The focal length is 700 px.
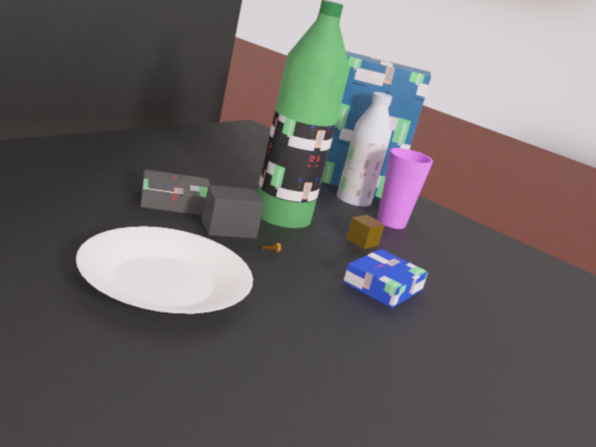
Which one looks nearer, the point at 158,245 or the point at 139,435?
the point at 139,435

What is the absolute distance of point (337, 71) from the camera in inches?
36.45

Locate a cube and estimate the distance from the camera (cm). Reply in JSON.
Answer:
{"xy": [365, 231], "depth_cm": 98.9}

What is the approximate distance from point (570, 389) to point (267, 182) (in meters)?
0.469

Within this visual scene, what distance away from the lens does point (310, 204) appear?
1.009 meters

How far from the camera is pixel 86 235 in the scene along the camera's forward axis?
0.840 meters

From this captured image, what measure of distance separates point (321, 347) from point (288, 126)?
0.346 m

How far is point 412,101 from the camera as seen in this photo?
3.781 ft

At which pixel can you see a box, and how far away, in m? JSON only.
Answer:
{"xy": [173, 192], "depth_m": 0.952}

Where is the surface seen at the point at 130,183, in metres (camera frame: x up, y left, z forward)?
(0.059, 0.247, 1.021)

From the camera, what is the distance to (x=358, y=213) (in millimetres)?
1123

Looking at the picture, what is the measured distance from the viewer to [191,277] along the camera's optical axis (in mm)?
797

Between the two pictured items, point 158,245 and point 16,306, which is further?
point 158,245

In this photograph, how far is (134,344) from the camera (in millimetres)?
660

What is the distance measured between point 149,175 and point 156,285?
270 millimetres

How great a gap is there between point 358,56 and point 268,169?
0.306m

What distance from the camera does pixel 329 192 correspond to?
3.887ft

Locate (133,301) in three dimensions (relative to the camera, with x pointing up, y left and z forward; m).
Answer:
(-0.080, 0.168, 0.705)
